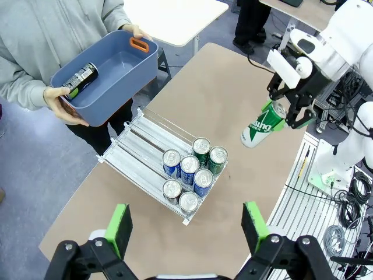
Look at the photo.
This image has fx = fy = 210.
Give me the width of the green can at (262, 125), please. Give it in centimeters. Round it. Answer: 5 centimeters.
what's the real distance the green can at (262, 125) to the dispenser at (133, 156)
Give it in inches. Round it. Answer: 17 inches.
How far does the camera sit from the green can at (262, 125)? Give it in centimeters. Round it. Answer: 46 centimeters.
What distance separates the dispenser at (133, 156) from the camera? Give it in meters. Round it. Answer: 0.71 meters.
